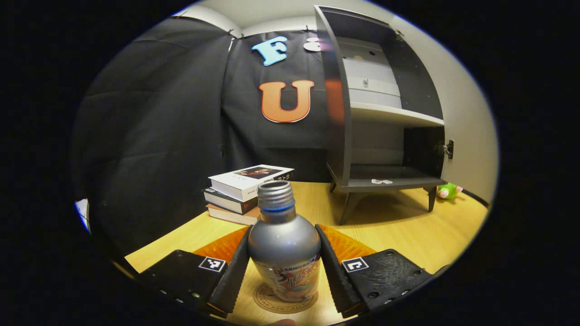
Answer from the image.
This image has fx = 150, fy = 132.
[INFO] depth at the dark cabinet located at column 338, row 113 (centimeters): 29.9
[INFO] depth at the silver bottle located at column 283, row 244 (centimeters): 8.3
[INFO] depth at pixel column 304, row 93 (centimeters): 66.3
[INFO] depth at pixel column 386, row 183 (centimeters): 27.6
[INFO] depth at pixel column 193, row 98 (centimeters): 55.2
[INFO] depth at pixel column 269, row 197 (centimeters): 8.8
